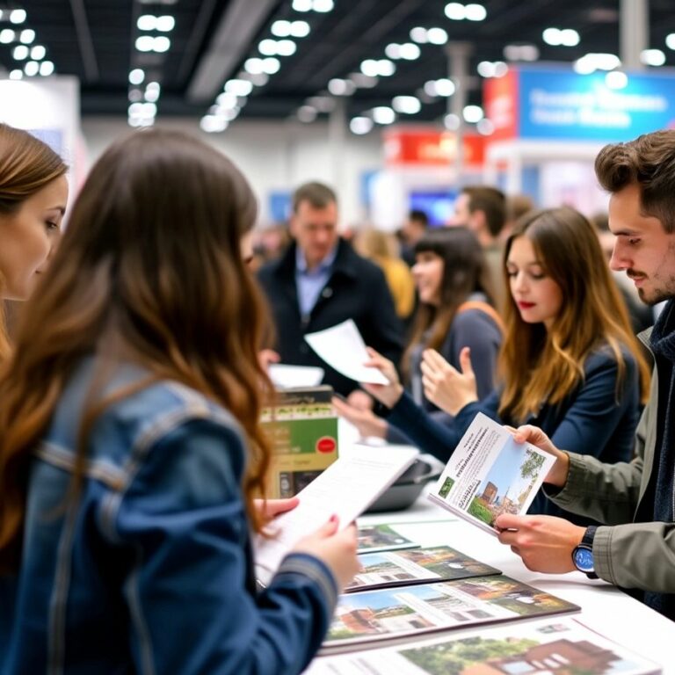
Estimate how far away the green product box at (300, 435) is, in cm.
236.7
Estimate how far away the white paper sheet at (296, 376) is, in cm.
379.9
